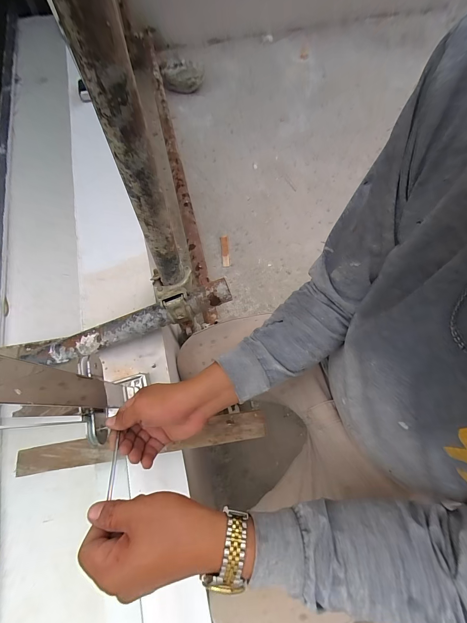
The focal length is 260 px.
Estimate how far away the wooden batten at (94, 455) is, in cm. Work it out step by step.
Opposite edges: (15, 464), (263, 422)
True size ≈ 41.1 cm
Size in pixels = sqrt((263 - 15)^2 + (464 - 422)^2) = 252 px
Depth = focal length * true size / size in pixels = 260 * 41.1 / 252 = 42.4 cm
